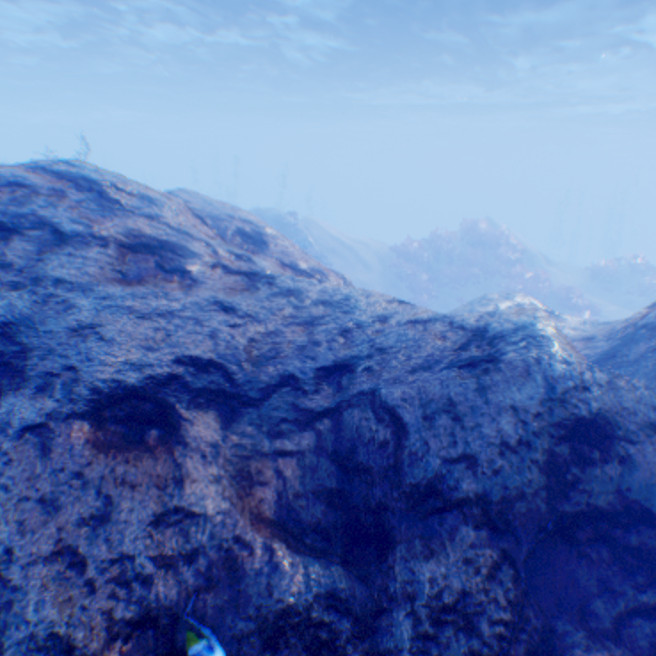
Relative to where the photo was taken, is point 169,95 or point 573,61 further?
point 169,95

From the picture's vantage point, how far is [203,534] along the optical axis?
381 centimetres

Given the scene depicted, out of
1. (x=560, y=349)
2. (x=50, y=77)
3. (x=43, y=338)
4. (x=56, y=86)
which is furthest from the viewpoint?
(x=56, y=86)

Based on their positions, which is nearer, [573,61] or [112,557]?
[112,557]

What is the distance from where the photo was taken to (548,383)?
466cm

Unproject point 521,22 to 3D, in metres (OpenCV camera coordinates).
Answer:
(8.18, -12.65, 23.93)

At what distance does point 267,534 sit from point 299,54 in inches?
1262

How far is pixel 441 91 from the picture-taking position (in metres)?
39.6

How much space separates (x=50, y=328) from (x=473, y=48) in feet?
95.2

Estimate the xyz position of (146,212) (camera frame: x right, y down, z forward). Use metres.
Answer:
(-1.84, -1.17, 6.16)

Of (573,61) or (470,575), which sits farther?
(573,61)

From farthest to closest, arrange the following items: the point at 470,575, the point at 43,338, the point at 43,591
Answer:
the point at 43,338, the point at 470,575, the point at 43,591

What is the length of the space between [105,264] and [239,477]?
7.77 feet

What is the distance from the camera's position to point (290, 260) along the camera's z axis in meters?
8.52

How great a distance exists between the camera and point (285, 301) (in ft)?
18.9

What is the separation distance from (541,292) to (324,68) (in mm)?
19772

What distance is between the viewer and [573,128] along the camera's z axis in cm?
5412

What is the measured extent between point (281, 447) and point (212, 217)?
16.4ft

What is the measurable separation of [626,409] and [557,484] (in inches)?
40.7

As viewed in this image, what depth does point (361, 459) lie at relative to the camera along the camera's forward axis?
4.66 metres

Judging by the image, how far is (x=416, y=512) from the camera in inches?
169

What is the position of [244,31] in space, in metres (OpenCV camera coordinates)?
(-3.74, -13.77, 28.01)

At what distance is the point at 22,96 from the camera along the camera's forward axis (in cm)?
5292
